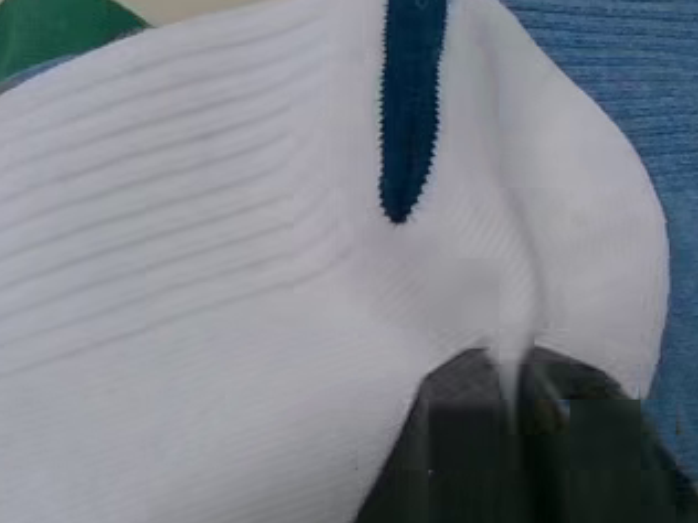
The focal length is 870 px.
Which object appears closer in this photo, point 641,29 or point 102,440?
point 102,440

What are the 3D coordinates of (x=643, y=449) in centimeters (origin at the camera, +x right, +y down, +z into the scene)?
(2.5, 1.6, 7.1)

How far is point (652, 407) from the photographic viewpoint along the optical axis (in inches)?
4.09

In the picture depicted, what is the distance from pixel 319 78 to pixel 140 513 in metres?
0.06

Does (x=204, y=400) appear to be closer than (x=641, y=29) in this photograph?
Yes

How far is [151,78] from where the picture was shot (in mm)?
115

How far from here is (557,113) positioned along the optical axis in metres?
0.12

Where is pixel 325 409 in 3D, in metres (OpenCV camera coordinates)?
(-0.002, 0.016, 0.097)

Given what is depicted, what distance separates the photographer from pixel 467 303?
0.334 ft

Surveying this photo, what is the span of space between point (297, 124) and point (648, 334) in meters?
0.05

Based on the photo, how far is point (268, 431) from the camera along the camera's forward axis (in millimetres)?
96

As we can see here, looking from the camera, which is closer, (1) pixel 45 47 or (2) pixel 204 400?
(2) pixel 204 400

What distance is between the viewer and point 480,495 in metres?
0.07

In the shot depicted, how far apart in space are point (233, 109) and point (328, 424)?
44 millimetres

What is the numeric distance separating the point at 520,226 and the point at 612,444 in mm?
41

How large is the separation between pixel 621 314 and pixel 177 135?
0.06 meters

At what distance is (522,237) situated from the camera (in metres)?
0.11

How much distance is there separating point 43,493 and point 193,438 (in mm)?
17

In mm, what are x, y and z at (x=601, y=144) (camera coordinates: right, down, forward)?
(35, -16, 119)

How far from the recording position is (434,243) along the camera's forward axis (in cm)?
10.3

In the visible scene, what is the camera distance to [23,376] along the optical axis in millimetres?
106
